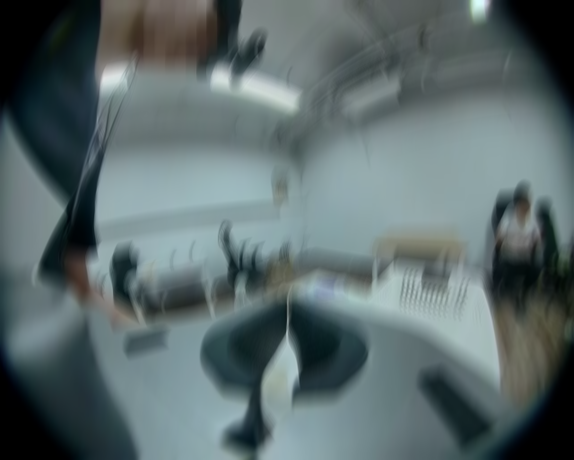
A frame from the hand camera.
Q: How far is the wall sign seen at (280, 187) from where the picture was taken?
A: Around 3.14m.
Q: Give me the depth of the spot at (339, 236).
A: Around 2.84m.
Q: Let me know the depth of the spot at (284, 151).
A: Around 3.21m.
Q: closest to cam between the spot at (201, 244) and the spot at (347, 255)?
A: The spot at (201, 244).
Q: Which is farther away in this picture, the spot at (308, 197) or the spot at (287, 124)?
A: The spot at (308, 197).
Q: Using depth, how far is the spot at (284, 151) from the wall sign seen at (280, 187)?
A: Around 1.01m.
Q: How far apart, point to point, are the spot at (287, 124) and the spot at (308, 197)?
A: Around 1.79m.
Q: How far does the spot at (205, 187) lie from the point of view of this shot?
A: Around 2.24m.
